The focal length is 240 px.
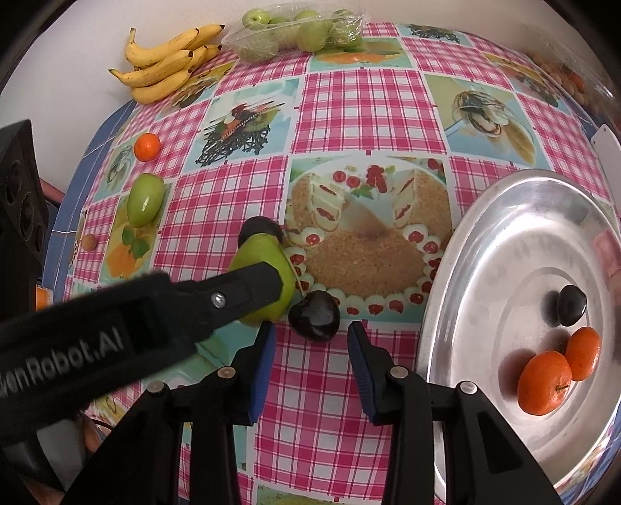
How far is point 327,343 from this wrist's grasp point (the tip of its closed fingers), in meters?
0.015

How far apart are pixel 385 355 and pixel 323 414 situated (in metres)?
0.068

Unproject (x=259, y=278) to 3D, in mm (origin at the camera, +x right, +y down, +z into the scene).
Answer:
(-21, 5, 100)

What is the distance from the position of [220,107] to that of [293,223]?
0.633 feet

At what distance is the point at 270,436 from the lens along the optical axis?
0.415ft

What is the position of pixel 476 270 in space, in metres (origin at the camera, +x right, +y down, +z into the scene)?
(0.100, 0.002, 0.117)

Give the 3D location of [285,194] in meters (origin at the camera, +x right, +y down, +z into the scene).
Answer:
(-0.017, -0.053, 0.166)

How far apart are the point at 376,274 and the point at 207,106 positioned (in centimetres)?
27.8

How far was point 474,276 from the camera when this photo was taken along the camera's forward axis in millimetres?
117

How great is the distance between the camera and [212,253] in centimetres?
17.1

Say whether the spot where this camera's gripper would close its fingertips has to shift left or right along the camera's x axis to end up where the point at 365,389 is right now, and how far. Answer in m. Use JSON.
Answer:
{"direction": "right", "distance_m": 0.020}

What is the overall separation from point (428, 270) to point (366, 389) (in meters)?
0.085

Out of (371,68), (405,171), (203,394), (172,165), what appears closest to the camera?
(203,394)

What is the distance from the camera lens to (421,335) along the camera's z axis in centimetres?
9.5

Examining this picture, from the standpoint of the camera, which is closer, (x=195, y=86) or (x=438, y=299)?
(x=438, y=299)

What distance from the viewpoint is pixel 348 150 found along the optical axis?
0.530 feet

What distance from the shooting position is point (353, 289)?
0.456ft

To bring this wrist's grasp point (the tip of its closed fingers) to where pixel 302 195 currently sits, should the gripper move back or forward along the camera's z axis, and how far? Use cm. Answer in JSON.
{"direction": "forward", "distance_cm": 3.3}

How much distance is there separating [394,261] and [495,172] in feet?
0.373

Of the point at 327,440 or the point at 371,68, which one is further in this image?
the point at 371,68

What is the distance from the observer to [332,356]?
13.3 cm

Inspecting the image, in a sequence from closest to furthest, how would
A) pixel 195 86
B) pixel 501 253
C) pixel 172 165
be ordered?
pixel 501 253 < pixel 172 165 < pixel 195 86

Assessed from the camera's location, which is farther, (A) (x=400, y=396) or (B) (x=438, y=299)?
(B) (x=438, y=299)

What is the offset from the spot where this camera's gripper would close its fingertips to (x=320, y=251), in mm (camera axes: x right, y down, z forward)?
(6, -46, 21)

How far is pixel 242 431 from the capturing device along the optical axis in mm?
131

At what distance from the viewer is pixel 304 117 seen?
0.598ft

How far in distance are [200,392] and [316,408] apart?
8.5 cm
